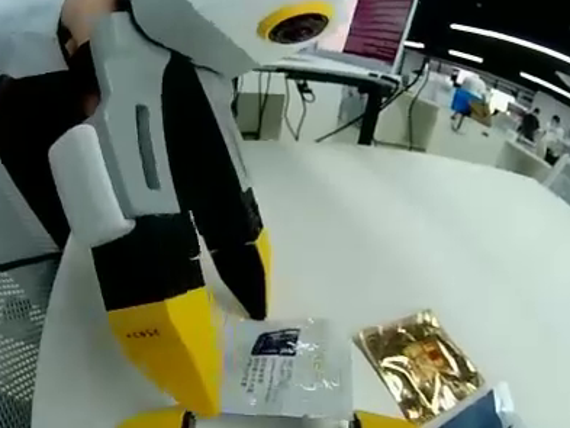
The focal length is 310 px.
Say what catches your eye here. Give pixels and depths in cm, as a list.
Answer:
- open laptop [380,19]: 48.5 cm

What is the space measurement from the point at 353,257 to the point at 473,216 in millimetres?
225

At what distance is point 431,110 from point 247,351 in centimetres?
332.5

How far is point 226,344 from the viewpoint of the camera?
0.14 metres

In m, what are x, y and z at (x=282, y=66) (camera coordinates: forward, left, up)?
(0.421, 0.003, 0.224)

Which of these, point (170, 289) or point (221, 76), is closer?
point (170, 289)

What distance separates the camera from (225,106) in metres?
0.14

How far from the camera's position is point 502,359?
149mm

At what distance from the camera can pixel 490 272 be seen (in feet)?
0.78

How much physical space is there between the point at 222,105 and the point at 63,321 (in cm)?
14.7

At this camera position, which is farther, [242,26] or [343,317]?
[343,317]

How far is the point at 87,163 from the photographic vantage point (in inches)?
2.48

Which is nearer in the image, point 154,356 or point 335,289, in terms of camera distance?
point 154,356

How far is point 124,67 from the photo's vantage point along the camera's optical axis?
0.07 m

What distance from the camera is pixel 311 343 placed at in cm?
13.2

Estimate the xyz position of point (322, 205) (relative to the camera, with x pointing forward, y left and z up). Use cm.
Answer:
(29.0, -3.6, 0.9)

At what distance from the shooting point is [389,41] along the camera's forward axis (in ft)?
1.54

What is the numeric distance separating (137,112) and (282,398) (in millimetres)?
114
